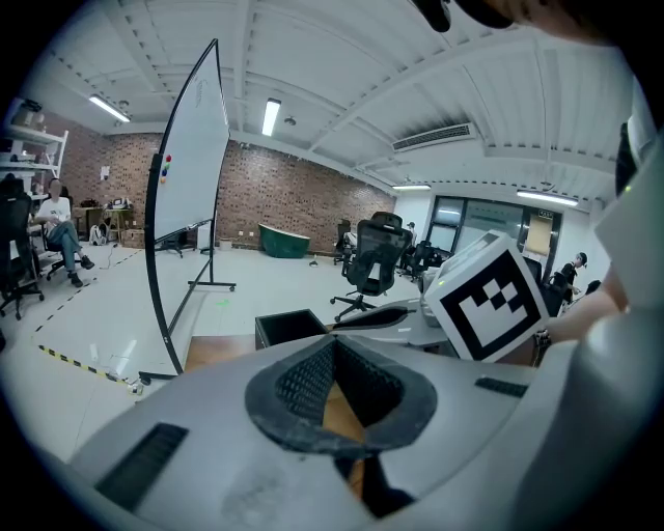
**Question:** How far off is the spot seen at column 291, row 326 from whoever took this picture, in m? A rough figure will do. Digits only.
**Answer:** 0.2

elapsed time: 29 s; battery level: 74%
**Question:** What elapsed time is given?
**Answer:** 29 seconds

**Question:** Which is farther out, the point at column 277, row 124 or the point at column 296, row 233?
**Answer:** point at column 296, row 233

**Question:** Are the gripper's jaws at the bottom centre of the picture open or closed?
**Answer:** The gripper looks open, with a gap between its two dark textured fingers.

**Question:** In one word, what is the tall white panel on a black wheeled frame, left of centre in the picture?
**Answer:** Whiteboard

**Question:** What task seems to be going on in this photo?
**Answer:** It isn't clear which task is underway, but a gripper is being held up in an office-like room.

**Question:** The point at column 329, row 137 — depth, in m? A rough figure will do. Digits only.
**Answer:** 2.9

